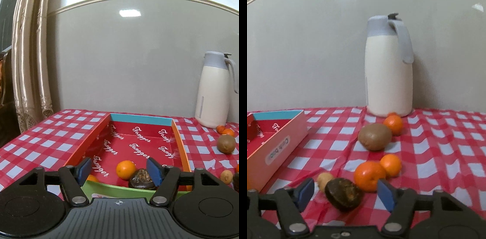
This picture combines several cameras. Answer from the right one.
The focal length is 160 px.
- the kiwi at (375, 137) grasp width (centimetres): 5.3
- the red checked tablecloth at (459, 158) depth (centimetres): 22.1
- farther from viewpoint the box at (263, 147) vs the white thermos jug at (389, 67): white thermos jug
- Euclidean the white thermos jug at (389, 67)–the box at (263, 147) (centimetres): 31.4
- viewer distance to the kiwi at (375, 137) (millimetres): 265
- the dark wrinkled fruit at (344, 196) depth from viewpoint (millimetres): 167
